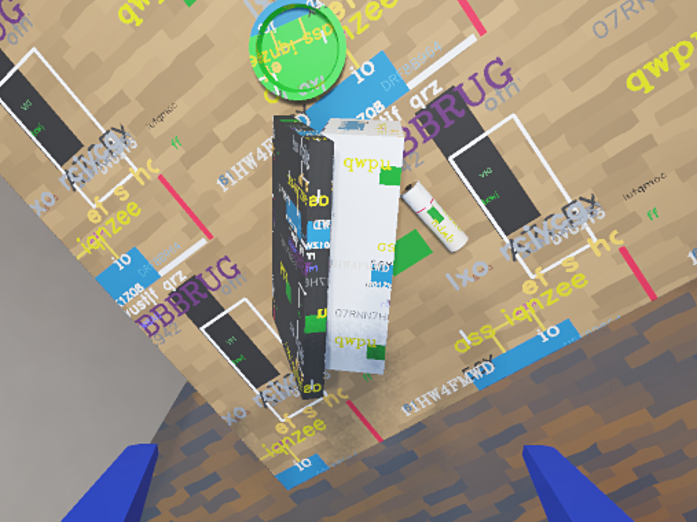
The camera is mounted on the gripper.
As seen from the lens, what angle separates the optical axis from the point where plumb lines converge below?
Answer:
22 degrees
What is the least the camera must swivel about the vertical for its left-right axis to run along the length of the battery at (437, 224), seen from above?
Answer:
48 degrees
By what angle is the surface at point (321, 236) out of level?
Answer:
20 degrees
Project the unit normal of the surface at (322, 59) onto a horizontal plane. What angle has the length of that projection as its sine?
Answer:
0 degrees
